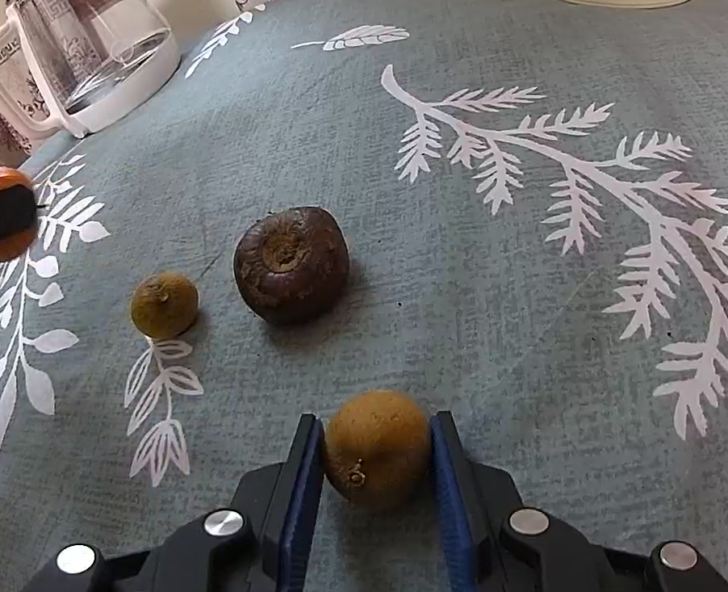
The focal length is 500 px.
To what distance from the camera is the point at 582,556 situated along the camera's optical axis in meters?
0.064

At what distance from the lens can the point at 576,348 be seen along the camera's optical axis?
0.126 m

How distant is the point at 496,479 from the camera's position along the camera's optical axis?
89mm

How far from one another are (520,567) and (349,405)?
5.8 centimetres

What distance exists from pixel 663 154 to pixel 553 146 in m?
0.045

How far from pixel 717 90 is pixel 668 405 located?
0.163 m

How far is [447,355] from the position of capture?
5.51 inches

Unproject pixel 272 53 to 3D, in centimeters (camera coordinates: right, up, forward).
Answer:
(-7.4, 19.2, 35.8)

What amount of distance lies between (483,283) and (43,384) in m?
0.204

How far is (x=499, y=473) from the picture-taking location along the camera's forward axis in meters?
0.091

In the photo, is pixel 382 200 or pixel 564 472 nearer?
pixel 564 472

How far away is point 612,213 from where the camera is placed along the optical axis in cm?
15.1

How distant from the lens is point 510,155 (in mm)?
185

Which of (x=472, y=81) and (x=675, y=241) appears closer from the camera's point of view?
(x=675, y=241)

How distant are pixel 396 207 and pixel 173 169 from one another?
168mm

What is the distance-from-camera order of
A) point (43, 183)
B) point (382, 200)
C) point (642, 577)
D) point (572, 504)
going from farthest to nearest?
point (43, 183)
point (382, 200)
point (572, 504)
point (642, 577)

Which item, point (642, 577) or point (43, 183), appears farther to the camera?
point (43, 183)

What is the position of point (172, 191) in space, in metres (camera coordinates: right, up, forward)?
(-0.111, 0.060, 0.269)

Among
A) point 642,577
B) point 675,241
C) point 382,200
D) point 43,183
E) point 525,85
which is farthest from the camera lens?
point 43,183

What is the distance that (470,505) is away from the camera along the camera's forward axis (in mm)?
81

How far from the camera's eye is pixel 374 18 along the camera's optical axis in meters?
0.337

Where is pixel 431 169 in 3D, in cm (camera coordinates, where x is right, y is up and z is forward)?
(2.7, 5.1, 19.4)

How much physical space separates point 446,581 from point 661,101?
8.03 inches
